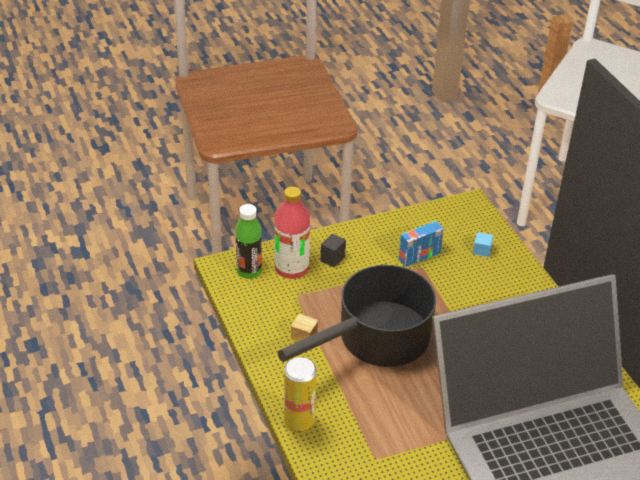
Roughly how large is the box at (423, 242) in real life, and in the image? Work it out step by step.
Real span ≈ 9.2 cm
Opposite edges: (399, 252), (442, 235)
Span in pixels = √((442 - 399)² + (252 - 235)²) = 46 px
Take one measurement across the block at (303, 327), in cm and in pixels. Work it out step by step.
Real span ≈ 4.7 cm
Opposite edges: (291, 327), (317, 327)
Span in pixels = 317 - 291 = 26 px
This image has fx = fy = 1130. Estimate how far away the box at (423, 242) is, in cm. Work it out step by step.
Distance from the camera = focal length × real span / span in pixels = 1130 × 9.2 / 46 = 226.0 cm
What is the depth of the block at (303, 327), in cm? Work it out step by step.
Distance from the camera = focal length × real span / span in pixels = 1130 × 4.7 / 26 = 204.3 cm
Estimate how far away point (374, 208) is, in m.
3.565
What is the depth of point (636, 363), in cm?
241.0
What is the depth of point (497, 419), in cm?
193.1
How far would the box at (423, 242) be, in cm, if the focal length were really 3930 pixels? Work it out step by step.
Distance from the camera = focal length × real span / span in pixels = 3930 × 9.2 / 46 = 786.0 cm
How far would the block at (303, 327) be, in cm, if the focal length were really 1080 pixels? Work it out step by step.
Distance from the camera = focal length × real span / span in pixels = 1080 × 4.7 / 26 = 195.2 cm
